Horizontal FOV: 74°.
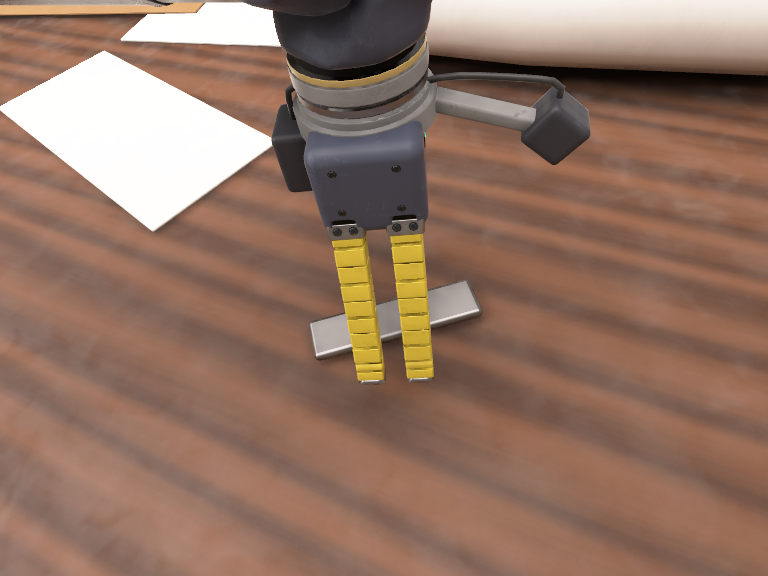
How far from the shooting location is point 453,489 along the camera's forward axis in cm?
31.4

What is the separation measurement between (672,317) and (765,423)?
8.5 centimetres

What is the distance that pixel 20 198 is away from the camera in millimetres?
546

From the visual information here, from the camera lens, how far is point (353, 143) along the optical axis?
0.223 metres

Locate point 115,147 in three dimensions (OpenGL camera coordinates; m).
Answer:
(-0.301, 0.158, -0.575)

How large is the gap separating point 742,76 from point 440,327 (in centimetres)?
42.7

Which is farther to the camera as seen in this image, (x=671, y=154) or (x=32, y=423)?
(x=671, y=154)

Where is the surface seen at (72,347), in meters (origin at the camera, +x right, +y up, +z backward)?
(-0.253, -0.048, -0.416)

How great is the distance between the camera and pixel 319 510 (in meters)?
0.316

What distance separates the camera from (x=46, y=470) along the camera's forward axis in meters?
0.354

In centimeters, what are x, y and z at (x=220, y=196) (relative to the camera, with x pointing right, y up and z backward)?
(-16.2, 9.1, -50.7)

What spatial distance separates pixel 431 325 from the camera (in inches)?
14.92

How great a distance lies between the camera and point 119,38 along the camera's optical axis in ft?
2.462

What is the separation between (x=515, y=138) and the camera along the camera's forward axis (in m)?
0.506

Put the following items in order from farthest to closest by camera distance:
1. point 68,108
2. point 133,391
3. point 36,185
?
1. point 68,108
2. point 36,185
3. point 133,391

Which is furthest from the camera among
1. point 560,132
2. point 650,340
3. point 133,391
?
point 133,391

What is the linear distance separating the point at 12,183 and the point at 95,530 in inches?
16.71

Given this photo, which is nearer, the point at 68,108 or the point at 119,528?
the point at 119,528

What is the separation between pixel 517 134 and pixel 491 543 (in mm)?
375

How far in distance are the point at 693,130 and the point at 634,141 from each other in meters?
0.056

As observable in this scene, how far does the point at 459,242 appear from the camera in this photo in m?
0.433

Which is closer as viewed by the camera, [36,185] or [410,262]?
[410,262]

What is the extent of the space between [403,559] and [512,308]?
0.189 meters
